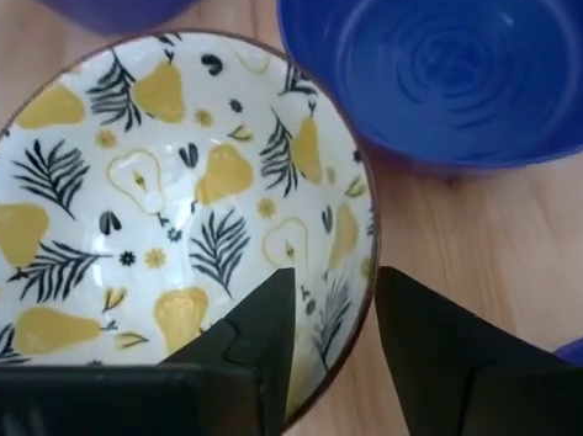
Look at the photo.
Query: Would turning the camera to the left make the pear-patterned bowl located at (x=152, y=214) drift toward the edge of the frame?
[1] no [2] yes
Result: 1
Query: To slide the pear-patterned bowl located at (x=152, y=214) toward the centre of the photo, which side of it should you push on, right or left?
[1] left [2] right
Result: 1
